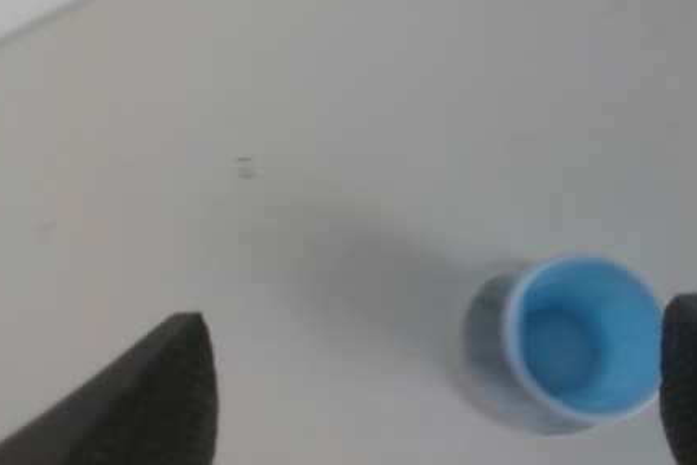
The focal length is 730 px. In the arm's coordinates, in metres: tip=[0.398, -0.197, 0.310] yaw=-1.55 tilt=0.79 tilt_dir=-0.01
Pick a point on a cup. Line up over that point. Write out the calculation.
Cup: pixel (587, 344)
Spot straight below the gripper: (427, 449)
Error right in the picture ≈ 0.085 m
Error up in the picture ≈ 0.047 m
Picture right, in the arm's axes = (cos(yaw), sin(yaw)) = (cos(-1.55), sin(-1.55)) = (0.021, -1.000)
Picture up, in the arm's axes = (-sin(yaw), cos(yaw)) = (1.000, 0.021)
Move = error right × picture right + error up × picture up = 0.085 × (0.021, -1.000) + 0.047 × (1.000, 0.021) = (0.049, -0.084) m
New position = tip + move = (0.398, -0.197) + (0.049, -0.084) = (0.447, -0.281) m
Length of the move = √(0.049² + (-0.084)²) = 0.097 m
Lined up before moving (within 0.02 m)? 0.097 ≥ 0.02, so no
